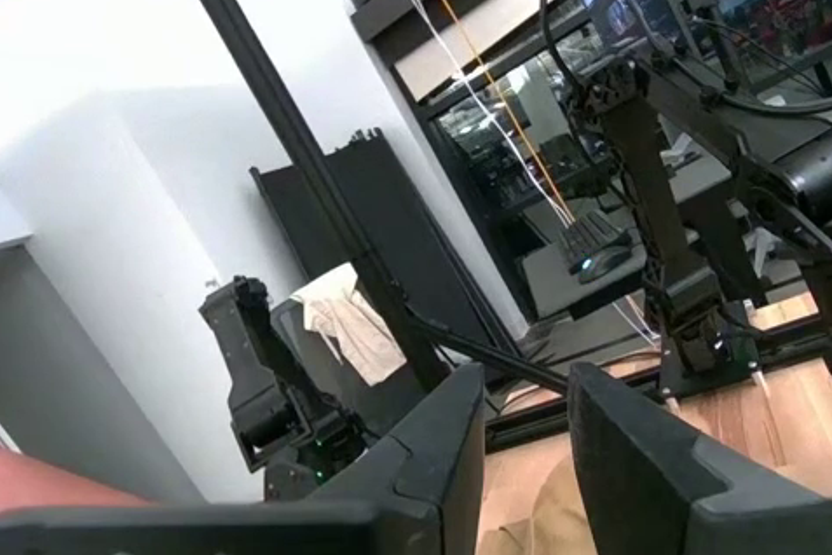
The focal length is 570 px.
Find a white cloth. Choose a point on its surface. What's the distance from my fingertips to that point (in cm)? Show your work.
Where the fingertips would meet: at (535, 384), depth: about 10.9 cm
White cloth: at (339, 315), depth: about 202.7 cm
Ahead = object depth - fingertip depth = 202.7 - 10.9 = 191.8 cm
Right of the fingertips: about -51.4 cm
Down from the fingertips: about 7.7 cm
Distance = sqrt(ahead^2 + right^2 + down^2) = sqrt(191.8^2 + (-51.4)^2 + 7.7^2) = 198.7 cm
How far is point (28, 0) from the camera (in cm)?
283.1
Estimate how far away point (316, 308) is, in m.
2.006
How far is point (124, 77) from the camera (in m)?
3.033
